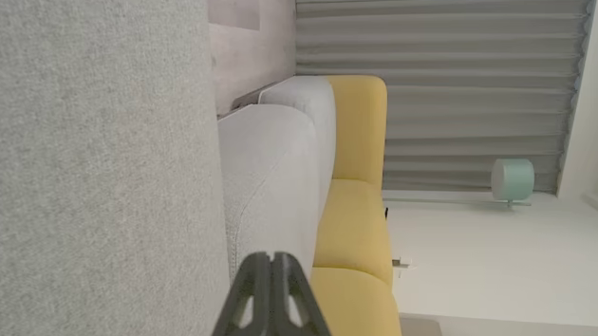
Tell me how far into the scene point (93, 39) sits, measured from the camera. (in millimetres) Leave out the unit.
195
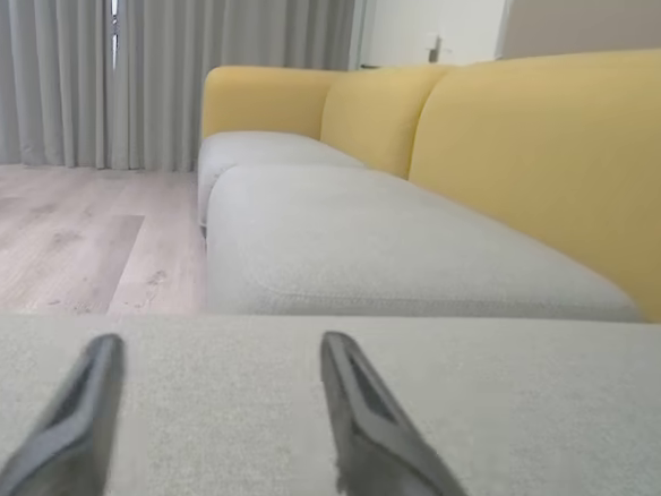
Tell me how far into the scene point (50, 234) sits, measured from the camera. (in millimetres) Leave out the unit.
1928
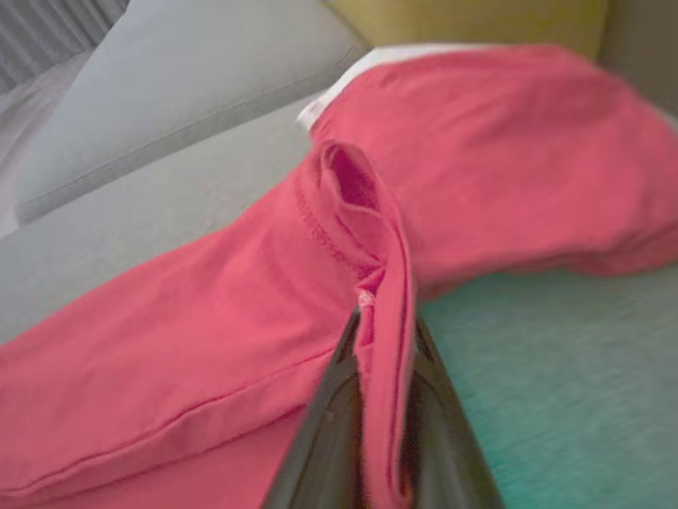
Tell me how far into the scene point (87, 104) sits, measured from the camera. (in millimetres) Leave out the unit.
559
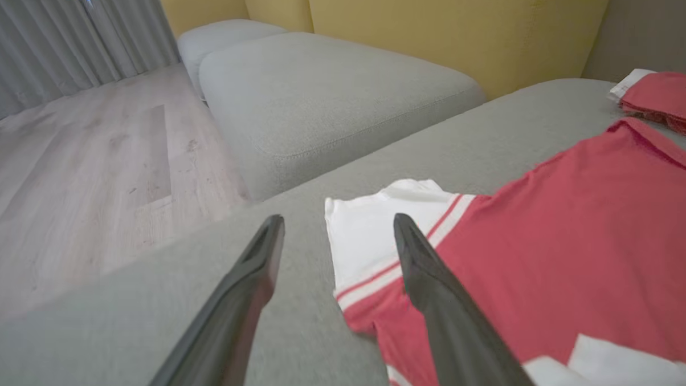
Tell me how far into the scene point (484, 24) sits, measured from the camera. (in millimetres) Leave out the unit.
634
